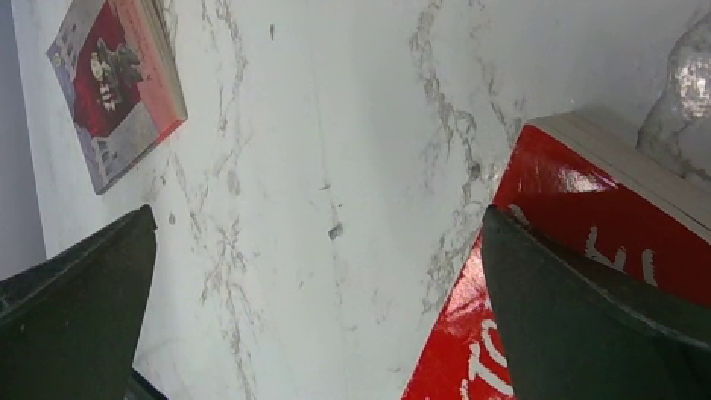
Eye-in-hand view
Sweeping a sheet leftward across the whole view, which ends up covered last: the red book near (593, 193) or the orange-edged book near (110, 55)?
The orange-edged book.
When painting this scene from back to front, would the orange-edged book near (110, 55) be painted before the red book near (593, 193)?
Yes.
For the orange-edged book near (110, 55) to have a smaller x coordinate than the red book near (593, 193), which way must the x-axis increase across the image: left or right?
Right.
